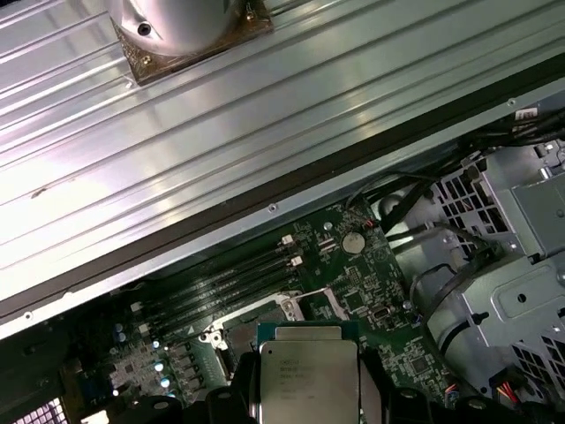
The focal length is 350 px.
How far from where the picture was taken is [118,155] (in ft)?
1.224

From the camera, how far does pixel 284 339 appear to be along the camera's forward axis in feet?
0.485

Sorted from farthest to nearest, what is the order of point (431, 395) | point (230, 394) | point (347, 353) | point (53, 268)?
point (53, 268), point (431, 395), point (347, 353), point (230, 394)

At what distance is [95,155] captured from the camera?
374 mm

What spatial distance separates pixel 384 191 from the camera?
13.54 inches

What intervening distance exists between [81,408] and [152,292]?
0.111m

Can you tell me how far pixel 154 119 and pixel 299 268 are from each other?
0.222 meters

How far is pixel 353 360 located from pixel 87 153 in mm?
356

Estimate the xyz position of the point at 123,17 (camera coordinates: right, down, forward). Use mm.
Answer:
(-156, -197, 341)

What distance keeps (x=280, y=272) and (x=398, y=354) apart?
0.129 m

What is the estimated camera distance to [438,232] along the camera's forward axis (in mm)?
336

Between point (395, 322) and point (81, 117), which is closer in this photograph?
point (395, 322)

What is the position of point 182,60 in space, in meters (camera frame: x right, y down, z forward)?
(-0.105, -0.166, 0.369)

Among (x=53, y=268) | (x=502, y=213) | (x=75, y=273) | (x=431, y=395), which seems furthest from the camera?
(x=53, y=268)

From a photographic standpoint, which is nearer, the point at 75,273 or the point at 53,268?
the point at 75,273

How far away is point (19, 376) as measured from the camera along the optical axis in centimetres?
23.2

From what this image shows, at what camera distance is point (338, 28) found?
37.3cm

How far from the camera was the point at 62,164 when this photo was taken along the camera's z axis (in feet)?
1.227

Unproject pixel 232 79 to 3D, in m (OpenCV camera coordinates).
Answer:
(-0.052, -0.147, 0.375)

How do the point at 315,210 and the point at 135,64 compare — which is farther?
the point at 135,64

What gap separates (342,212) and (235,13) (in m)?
0.233

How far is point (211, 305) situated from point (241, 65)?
0.250 m

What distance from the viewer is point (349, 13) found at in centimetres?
37.4
